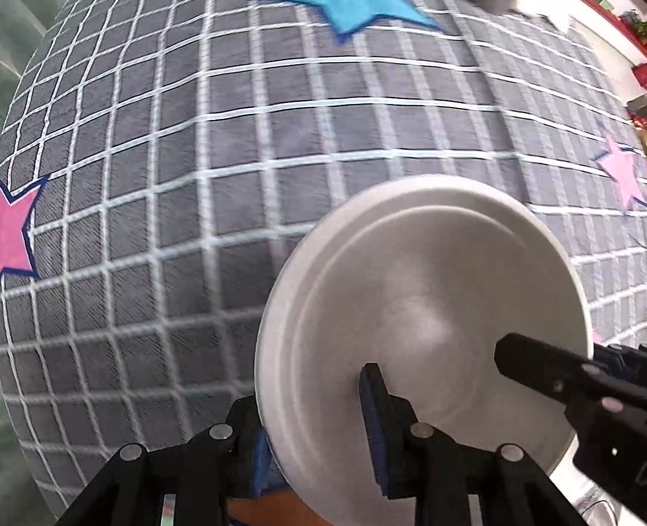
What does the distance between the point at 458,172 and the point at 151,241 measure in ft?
0.69

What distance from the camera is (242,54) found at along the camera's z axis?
0.19m

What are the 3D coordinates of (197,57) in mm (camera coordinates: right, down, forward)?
(-100, -166, 187)

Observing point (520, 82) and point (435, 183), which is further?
point (520, 82)

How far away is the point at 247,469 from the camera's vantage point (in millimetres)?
60

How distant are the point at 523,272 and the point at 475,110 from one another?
155mm

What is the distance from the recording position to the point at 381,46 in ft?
0.65

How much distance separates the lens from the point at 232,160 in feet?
0.59

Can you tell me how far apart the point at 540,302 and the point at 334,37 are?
23.5 centimetres

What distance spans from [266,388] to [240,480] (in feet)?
0.10

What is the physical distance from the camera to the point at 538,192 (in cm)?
19.8

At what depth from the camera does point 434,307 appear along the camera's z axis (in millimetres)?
136

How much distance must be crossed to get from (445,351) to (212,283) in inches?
5.32

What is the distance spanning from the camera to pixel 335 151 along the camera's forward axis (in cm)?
18.7

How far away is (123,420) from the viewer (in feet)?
0.52

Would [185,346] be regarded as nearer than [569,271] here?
No

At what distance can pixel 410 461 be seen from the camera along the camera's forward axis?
0.06 m

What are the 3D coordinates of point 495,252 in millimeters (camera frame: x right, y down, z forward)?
(76, -6, 120)

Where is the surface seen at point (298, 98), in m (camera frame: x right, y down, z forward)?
(-0.018, -0.114, 0.188)

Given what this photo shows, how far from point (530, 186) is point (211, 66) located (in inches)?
10.38

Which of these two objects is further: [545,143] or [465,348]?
[545,143]
